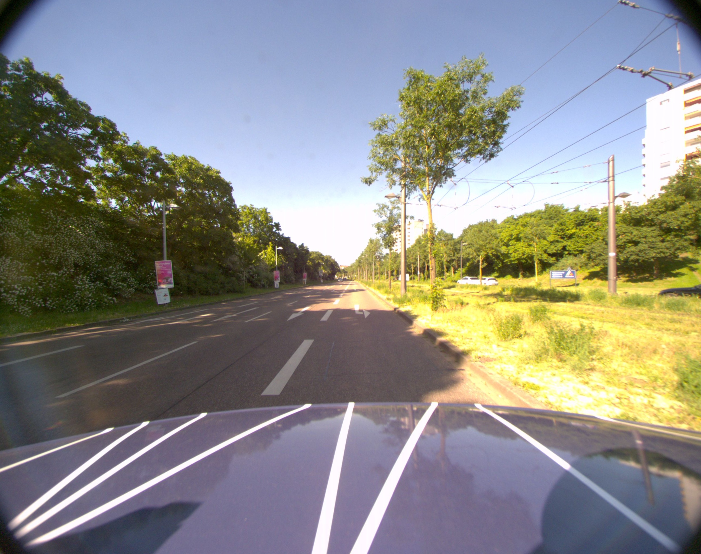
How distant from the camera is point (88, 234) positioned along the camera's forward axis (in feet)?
46.2

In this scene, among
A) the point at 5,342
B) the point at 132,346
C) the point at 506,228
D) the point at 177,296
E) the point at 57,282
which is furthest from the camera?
the point at 506,228

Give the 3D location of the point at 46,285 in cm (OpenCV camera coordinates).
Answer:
(-1384, 28, 1117)

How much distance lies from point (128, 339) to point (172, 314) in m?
6.74

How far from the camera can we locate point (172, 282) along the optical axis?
47.5ft

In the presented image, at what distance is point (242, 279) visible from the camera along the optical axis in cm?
3144

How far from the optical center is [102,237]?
15981 millimetres

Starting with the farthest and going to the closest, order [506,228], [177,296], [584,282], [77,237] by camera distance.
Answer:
[506,228] → [584,282] → [177,296] → [77,237]

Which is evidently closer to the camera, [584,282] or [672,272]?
[672,272]

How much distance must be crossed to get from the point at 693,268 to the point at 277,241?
54.4m

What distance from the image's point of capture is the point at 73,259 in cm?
1253

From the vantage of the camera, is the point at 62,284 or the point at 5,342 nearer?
the point at 5,342

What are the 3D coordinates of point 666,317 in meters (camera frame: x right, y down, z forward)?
(10.80, 1.29, 8.45)

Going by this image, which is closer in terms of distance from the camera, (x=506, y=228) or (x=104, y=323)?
(x=104, y=323)

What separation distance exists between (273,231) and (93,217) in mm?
32447

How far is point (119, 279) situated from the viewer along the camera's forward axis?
14.8 metres

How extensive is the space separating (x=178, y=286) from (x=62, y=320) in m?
9.19

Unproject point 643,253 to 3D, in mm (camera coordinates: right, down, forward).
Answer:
(26900, -2450, 22688)

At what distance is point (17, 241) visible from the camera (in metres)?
11.2

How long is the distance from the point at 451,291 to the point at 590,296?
34.4ft

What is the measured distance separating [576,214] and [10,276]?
5656 cm

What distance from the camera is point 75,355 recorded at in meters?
5.99

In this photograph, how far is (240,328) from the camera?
8783 mm
